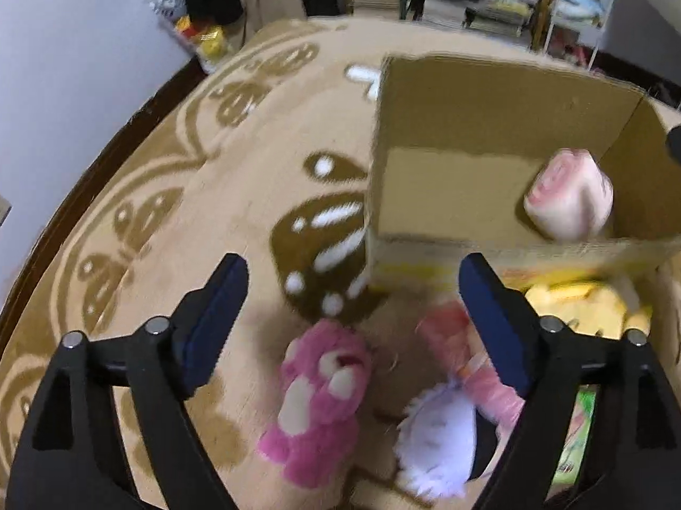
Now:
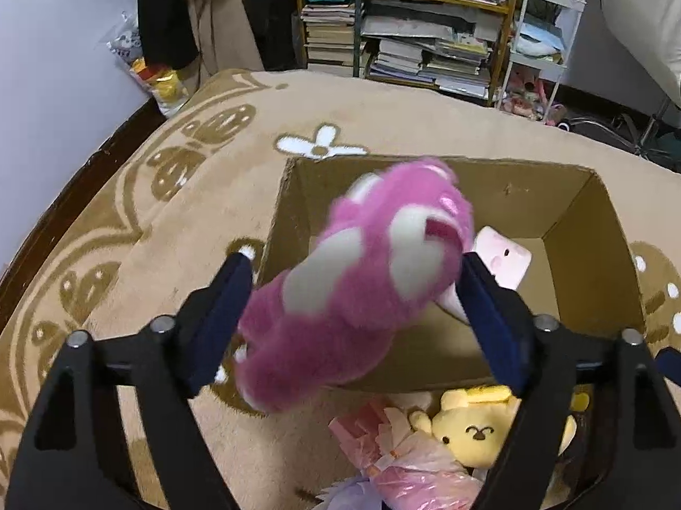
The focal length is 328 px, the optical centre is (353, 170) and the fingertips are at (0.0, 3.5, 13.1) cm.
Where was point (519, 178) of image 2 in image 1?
[581, 92]
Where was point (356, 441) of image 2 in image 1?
[445, 341]
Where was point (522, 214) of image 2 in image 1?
[584, 131]
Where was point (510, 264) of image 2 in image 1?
[579, 167]
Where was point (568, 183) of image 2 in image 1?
[621, 102]
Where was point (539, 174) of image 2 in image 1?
[598, 89]
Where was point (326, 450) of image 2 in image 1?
[410, 357]
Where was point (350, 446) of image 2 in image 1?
[439, 348]
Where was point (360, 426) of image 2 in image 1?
[447, 325]
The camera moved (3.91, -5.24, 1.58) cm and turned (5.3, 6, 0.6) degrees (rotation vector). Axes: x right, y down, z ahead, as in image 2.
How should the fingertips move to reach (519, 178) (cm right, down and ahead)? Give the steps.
In image 1: (581, 92)
Lens distortion: too large to triangulate
Depth ~ 22.7 cm
Right of the camera ~ 12.6 cm
Down from the camera ~ 0.6 cm
Offset = (right, down, depth) - fingertips = (12.6, 0.6, 22.7) - (0.0, 3.5, 13.1) = (12.6, -2.9, 9.6) cm
Is that point where the fingertips would close? no
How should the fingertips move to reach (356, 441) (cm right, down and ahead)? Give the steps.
In image 1: (445, 341)
Lens distortion: too large to triangulate
Depth ~ 16.0 cm
Right of the camera ~ 0.2 cm
Down from the camera ~ 17.7 cm
Offset = (right, down, depth) - fingertips = (0.2, 17.7, 16.0) - (0.0, 3.5, 13.1) = (0.2, 14.2, 2.9) cm
Is that point where the fingertips would close? no
